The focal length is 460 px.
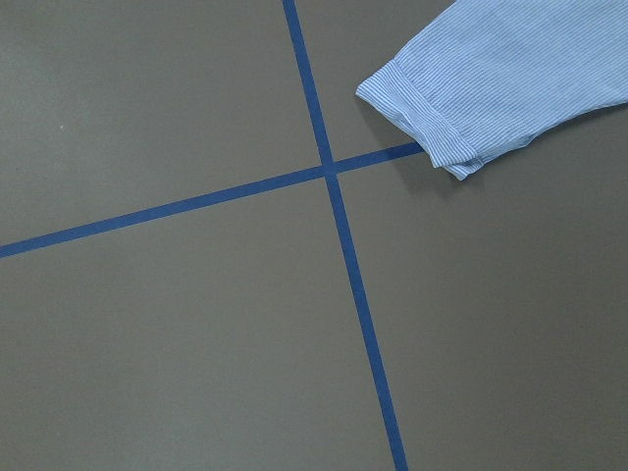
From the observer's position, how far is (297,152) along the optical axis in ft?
1.25

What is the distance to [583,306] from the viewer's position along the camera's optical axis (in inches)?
14.24

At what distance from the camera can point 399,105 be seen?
1.213 feet

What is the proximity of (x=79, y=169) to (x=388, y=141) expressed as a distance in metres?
0.27

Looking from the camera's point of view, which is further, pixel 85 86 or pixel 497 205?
pixel 85 86

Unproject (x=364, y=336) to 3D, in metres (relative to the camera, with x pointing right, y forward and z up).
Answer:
(0.041, 0.373, -0.080)

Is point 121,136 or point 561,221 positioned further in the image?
point 121,136

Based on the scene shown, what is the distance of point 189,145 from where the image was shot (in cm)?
38.9

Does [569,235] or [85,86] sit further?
[85,86]

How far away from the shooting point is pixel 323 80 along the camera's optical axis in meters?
0.38

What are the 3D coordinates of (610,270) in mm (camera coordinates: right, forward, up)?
(235, 361, -25)

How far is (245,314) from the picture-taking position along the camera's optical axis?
14.98 inches

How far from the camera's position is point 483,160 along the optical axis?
36.8 cm

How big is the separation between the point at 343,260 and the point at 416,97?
5.71 inches

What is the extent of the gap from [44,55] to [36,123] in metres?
0.06

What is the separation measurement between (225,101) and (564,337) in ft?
1.11

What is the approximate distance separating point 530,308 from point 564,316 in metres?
0.03

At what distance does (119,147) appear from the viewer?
0.39 meters

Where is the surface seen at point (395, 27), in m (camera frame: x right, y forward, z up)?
(0.068, 0.381, 0.176)

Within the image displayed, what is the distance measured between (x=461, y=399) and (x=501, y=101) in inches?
9.54

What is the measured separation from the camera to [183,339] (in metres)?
0.38
